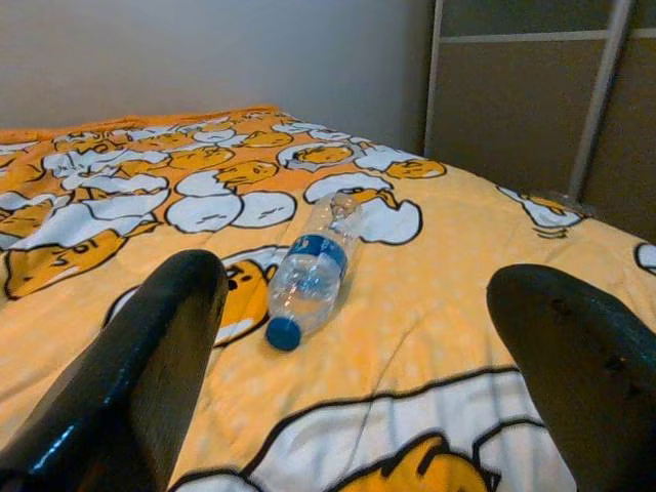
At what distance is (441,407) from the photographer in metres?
0.299

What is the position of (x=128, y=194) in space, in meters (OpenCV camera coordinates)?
(-0.330, -0.081, 0.690)

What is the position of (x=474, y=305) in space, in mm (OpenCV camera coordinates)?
(134, 58, 384)

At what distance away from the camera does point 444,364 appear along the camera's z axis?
0.327m

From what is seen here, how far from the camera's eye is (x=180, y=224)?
1.868ft

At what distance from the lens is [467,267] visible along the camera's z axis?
0.438 metres

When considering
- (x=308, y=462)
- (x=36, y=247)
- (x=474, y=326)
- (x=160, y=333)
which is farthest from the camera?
(x=36, y=247)

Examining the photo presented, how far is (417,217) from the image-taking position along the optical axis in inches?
21.39

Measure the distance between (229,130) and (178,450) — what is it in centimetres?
109.8

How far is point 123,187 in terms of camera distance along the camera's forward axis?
2.373 feet

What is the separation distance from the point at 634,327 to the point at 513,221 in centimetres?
50.0

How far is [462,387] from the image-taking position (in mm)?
313

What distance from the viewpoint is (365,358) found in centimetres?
32.9

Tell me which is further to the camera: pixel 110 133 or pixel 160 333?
pixel 110 133

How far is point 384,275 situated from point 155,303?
36.9 centimetres

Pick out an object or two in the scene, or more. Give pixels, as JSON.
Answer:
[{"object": "clear plastic bottle", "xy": [311, 273]}]

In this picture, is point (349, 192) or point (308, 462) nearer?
point (308, 462)

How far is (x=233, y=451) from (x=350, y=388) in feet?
0.295
